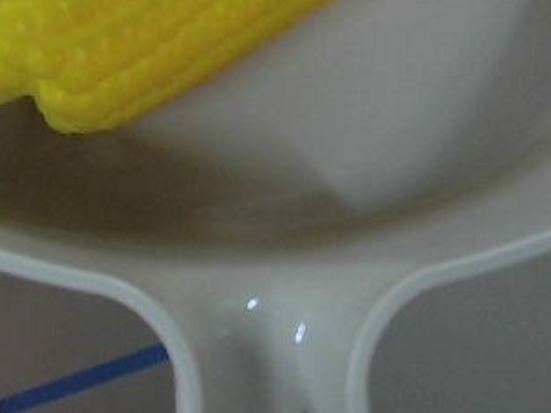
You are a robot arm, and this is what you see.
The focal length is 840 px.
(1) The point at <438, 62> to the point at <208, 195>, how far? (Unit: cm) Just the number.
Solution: 6.0
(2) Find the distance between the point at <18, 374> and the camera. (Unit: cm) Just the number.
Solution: 41.7
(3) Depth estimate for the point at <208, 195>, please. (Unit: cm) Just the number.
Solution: 18.0
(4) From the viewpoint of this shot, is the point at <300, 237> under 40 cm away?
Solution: Yes.
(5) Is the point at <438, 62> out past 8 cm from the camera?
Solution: Yes.
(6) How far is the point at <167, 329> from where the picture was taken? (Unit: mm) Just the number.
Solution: 126
